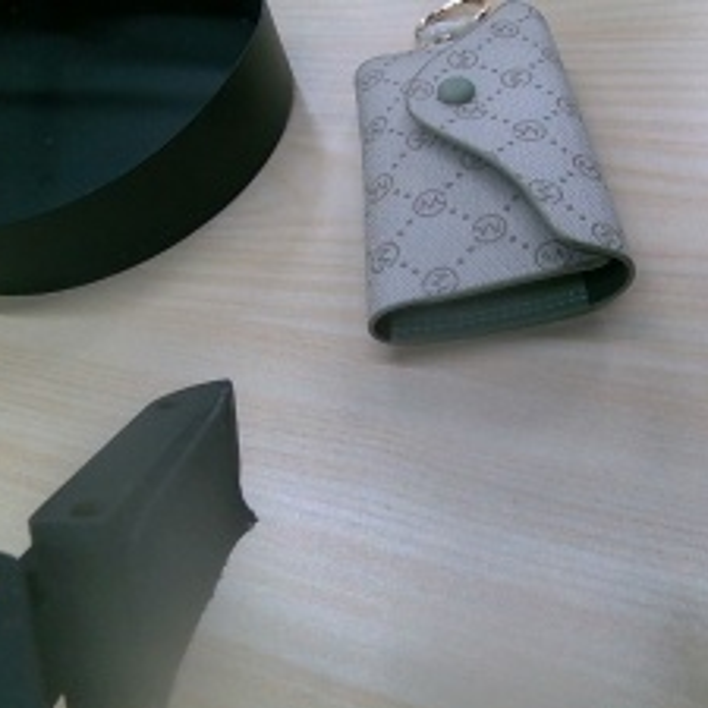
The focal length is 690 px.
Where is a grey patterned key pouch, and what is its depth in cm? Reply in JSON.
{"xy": [489, 174], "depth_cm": 17.3}
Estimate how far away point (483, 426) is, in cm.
16.3
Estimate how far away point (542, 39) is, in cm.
19.9
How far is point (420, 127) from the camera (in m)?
0.188
